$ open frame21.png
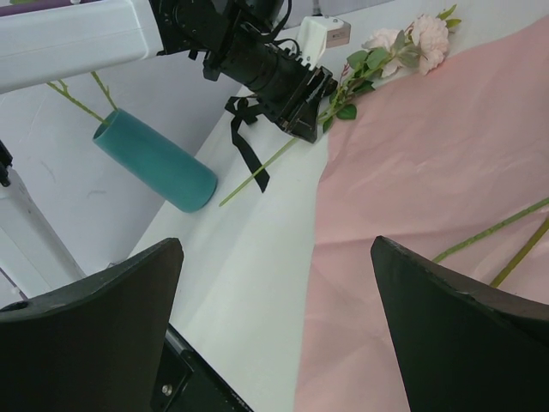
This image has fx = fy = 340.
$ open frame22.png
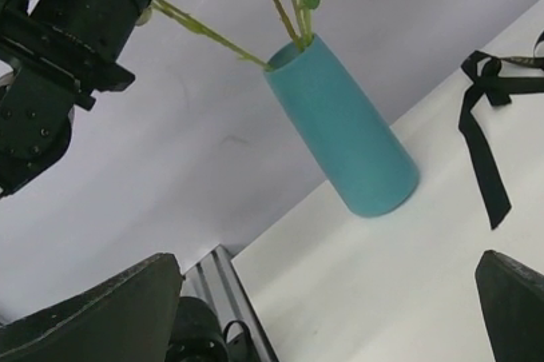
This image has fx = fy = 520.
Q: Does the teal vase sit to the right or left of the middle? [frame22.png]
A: right
